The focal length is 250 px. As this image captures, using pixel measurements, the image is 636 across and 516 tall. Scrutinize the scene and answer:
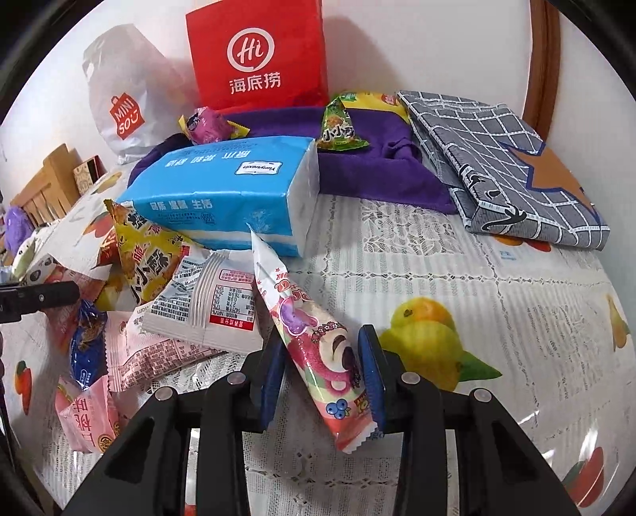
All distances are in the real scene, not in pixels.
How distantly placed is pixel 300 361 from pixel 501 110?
486 millimetres

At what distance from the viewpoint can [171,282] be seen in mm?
124

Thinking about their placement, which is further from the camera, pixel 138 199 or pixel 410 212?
pixel 410 212

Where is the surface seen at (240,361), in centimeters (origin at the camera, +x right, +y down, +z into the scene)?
(-4.3, 4.8, 11.7)

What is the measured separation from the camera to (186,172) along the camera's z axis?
0.471 feet

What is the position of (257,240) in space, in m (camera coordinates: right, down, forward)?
(-0.036, -0.016, 0.132)

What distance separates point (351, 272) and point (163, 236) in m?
0.13

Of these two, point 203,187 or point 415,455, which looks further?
point 203,187

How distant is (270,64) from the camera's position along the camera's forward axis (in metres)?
0.28

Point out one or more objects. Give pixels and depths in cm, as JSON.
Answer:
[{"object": "table", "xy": [457, 278], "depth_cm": 14.8}, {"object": "towel", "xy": [382, 175], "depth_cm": 19.0}]

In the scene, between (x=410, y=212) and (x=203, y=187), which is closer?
(x=203, y=187)

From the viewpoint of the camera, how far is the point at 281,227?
0.14 meters

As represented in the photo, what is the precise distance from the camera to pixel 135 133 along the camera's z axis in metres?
0.32

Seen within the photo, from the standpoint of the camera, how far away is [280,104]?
1.099 feet

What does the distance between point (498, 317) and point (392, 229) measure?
0.10 meters

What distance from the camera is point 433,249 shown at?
6.52 inches

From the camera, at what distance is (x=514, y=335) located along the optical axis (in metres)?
0.12

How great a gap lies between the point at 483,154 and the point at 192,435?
1.246 ft
